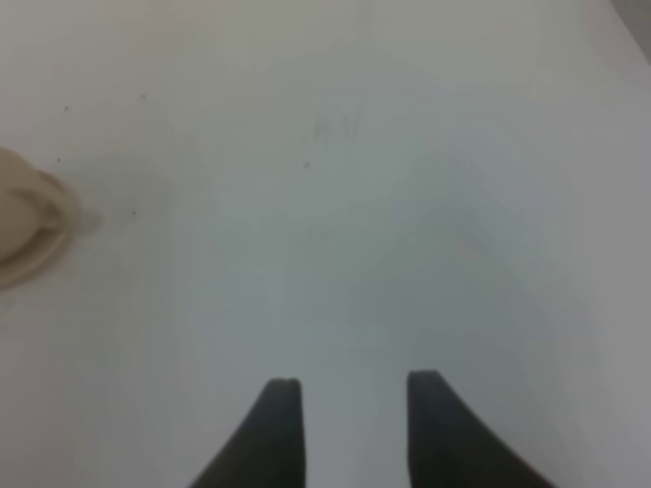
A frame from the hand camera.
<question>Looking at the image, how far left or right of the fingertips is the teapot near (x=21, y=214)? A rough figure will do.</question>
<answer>About 20 cm to the left, I think.</answer>
